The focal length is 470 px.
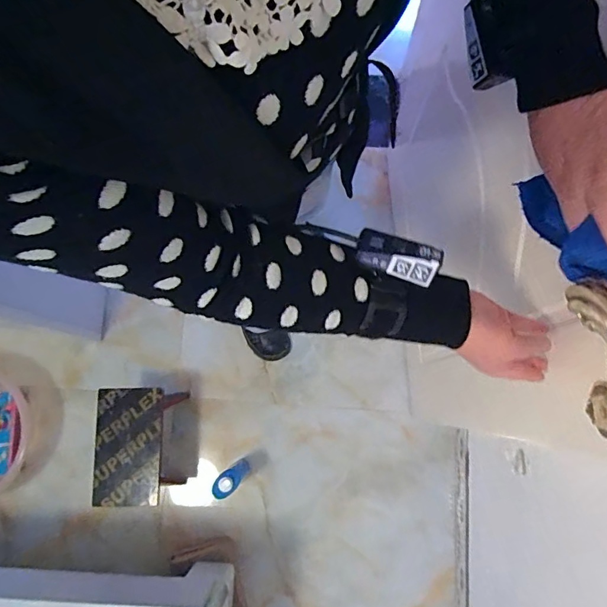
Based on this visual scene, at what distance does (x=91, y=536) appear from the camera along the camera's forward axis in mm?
1242

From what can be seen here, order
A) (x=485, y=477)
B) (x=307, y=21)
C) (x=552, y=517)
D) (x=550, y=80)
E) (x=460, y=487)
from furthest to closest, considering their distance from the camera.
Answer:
(x=460, y=487)
(x=485, y=477)
(x=552, y=517)
(x=550, y=80)
(x=307, y=21)

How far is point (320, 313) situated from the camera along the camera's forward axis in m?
0.398

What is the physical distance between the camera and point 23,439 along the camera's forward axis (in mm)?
1198

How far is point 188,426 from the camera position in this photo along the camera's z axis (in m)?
1.308

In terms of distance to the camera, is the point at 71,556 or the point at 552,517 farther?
the point at 71,556

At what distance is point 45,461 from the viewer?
1.294 m

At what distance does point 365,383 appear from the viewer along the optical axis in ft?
4.252

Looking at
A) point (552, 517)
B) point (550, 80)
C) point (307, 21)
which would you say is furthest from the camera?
point (552, 517)

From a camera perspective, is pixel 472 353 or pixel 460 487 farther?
pixel 460 487

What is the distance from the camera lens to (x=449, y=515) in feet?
3.997

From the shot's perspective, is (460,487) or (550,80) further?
(460,487)

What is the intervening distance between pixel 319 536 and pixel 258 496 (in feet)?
0.616

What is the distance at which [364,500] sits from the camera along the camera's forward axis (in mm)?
1243

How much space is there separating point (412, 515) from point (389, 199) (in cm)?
85.2

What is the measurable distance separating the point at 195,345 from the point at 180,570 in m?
0.553

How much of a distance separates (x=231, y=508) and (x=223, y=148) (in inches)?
48.17

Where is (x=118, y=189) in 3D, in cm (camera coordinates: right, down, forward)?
(-9.8, -6.1, 25.0)

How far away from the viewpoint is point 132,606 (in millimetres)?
881

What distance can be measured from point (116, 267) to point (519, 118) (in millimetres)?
495

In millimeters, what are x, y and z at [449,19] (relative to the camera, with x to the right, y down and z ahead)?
(243, -472, 786)

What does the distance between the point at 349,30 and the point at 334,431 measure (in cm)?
112.5

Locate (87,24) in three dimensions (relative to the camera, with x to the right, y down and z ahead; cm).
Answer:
(-8.4, -10.8, 18.4)
